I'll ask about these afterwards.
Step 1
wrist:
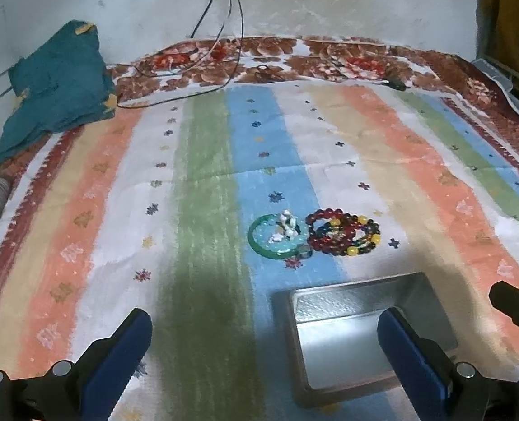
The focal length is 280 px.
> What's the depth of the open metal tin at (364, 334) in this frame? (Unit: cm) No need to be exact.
~25 cm
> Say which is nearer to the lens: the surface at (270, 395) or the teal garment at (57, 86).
the surface at (270, 395)
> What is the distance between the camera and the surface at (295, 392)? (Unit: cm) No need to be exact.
~21 cm
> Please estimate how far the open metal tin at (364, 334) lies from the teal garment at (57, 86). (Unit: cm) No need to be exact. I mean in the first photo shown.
~98 cm
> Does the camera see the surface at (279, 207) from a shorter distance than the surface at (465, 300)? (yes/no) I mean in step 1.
no
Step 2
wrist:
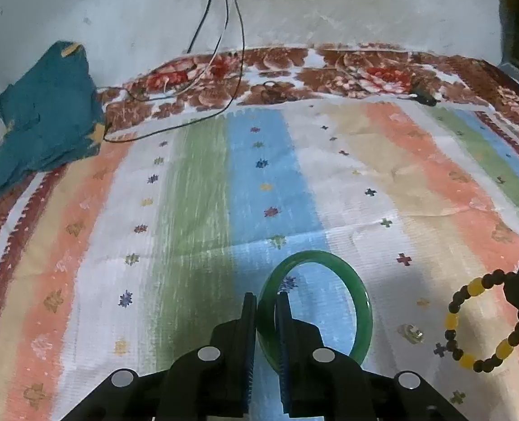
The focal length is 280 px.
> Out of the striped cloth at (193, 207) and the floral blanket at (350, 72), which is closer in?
the striped cloth
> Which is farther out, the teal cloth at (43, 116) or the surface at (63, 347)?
the teal cloth at (43, 116)
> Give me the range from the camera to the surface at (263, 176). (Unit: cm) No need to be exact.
~43 cm
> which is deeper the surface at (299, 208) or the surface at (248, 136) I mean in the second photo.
the surface at (248, 136)
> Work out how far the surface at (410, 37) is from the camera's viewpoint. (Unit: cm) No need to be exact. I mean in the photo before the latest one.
~90 cm
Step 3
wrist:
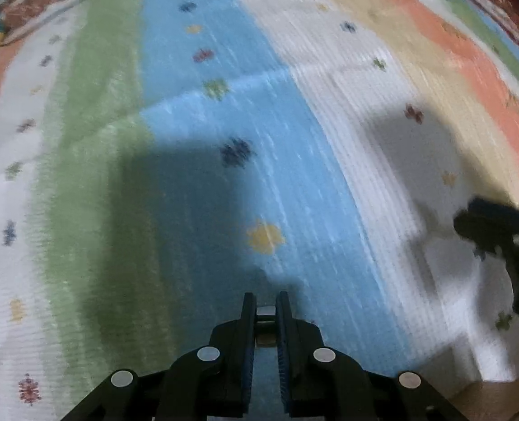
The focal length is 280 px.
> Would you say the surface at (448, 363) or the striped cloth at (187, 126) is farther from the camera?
the striped cloth at (187, 126)
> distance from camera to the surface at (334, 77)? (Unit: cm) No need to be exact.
~20 cm
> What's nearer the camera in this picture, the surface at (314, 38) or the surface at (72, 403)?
the surface at (72, 403)
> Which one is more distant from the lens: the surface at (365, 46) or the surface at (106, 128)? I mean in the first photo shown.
the surface at (365, 46)
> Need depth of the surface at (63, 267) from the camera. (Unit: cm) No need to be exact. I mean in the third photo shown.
~14 cm
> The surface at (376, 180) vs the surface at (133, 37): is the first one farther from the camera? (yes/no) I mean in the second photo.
no
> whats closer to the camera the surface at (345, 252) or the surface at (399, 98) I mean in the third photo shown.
the surface at (345, 252)
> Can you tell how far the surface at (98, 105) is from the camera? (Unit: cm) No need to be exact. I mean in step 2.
~71 cm
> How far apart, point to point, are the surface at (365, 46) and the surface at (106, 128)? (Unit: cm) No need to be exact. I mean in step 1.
~96 cm
